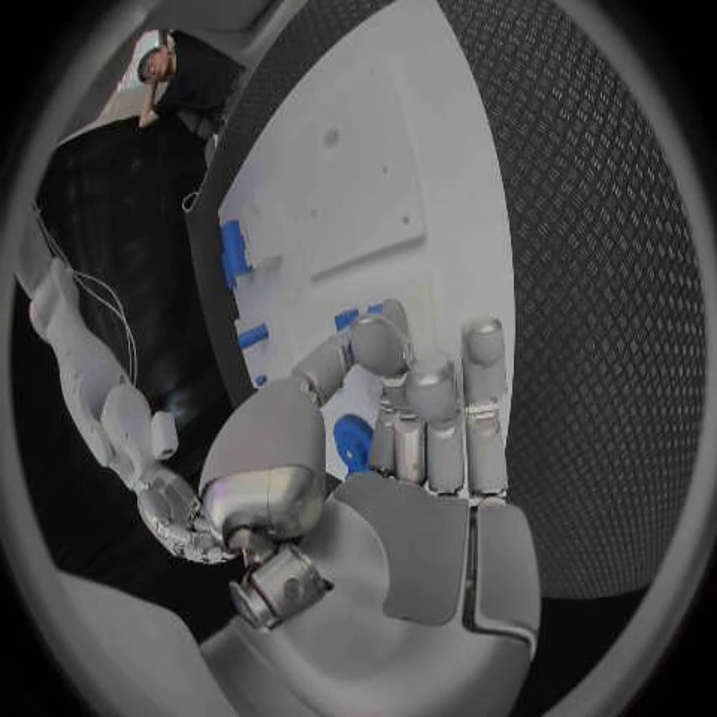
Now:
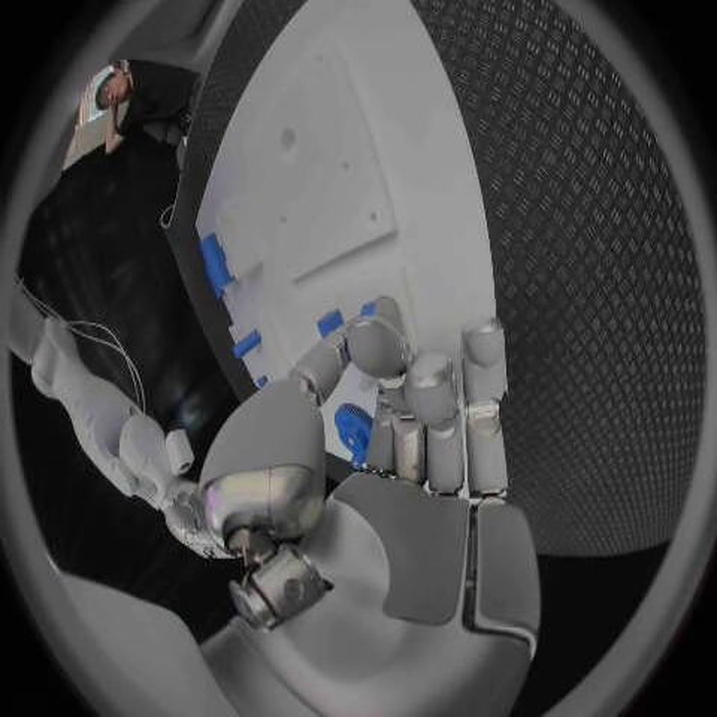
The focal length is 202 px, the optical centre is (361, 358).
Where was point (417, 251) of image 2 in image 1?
[443, 259]
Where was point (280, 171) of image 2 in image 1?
[317, 167]
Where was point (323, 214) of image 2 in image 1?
[355, 212]
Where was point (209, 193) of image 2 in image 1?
[239, 182]
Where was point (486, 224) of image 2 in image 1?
[508, 241]
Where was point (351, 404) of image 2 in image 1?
[352, 414]
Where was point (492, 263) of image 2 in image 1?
[512, 278]
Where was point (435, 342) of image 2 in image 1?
[452, 353]
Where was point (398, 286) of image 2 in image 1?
[421, 289]
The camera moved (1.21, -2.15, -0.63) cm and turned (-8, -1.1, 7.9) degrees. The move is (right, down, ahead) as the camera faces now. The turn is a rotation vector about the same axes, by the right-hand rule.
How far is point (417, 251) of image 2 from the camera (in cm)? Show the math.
In image 1: (443, 259)
Lens distortion: too large to triangulate
Estimated depth ≈ 11.6 cm
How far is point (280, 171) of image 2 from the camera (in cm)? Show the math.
In image 1: (317, 167)
Lens distortion: too large to triangulate
Estimated depth ≈ 12.9 cm
